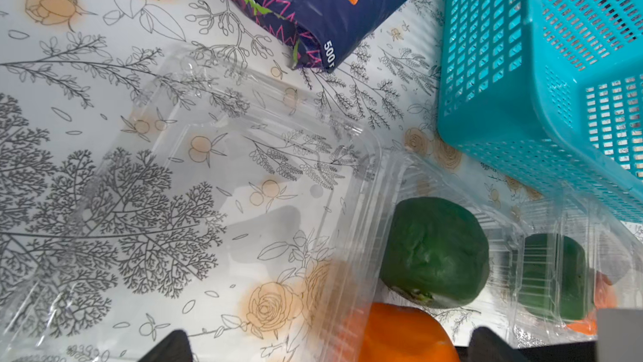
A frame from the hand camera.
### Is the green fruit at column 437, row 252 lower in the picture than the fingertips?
No.

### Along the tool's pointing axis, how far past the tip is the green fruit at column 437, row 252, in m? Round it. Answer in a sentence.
Ignoring sideways offset, the green fruit at column 437, row 252 is ahead of the fingertips along the gripper's axis by 0.07 m.

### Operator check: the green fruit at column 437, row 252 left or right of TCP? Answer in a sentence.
Relative to the end effector, the green fruit at column 437, row 252 falls on the right.

